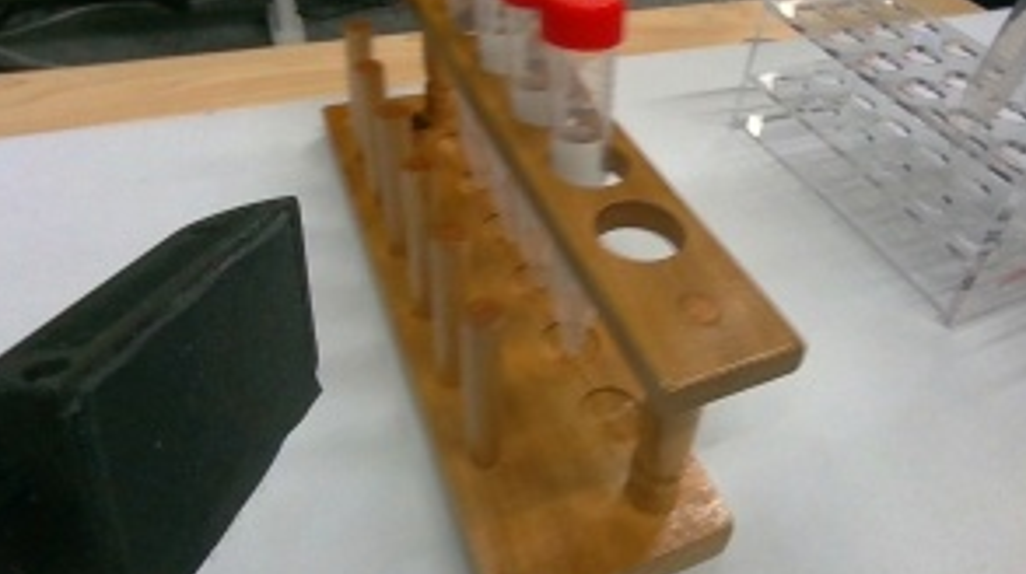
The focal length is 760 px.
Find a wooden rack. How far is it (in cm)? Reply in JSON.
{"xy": [590, 512], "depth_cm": 20.2}
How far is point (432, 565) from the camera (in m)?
0.20
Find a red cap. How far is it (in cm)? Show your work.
Pixel: (579, 1)
Edge pixels: (544, 17), (621, 17)
Size in the image = 621 - 544 = 77 px
Physical size ≈ 1.8 cm
Depth = focal length * physical size / size in the image = 760 * 1.8 / 77 = 17.8 cm
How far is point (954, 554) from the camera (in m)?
0.22
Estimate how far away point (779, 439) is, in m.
0.25
